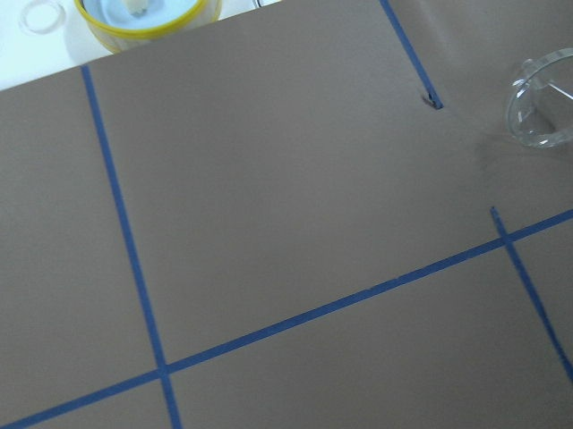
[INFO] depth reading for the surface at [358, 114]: 51 cm
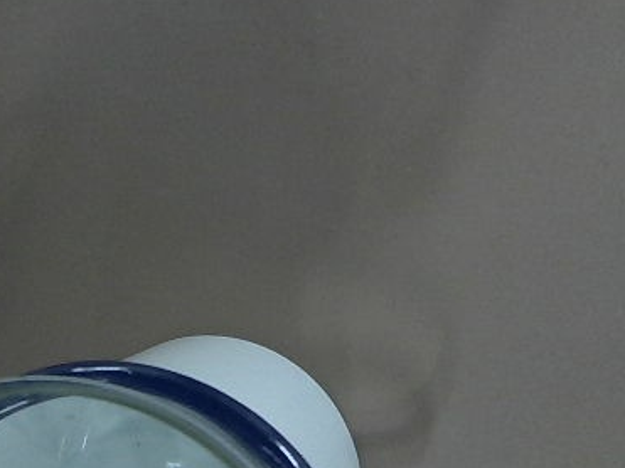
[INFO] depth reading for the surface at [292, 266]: 25 cm
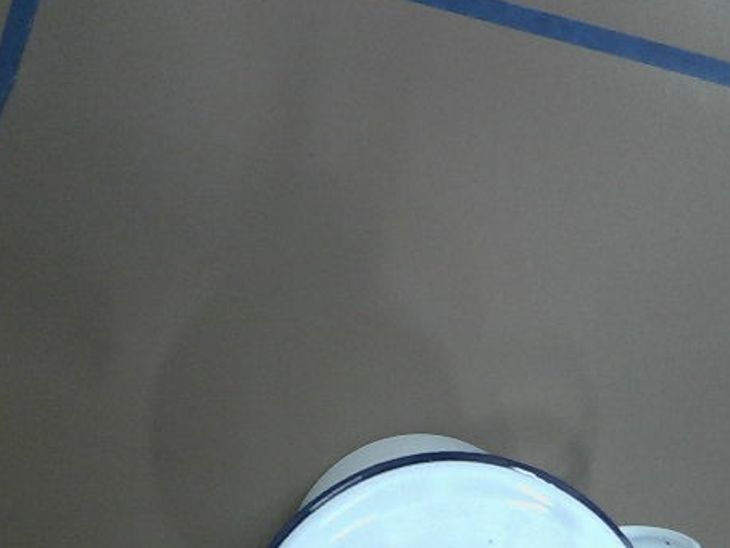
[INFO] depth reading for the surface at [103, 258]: 28 cm
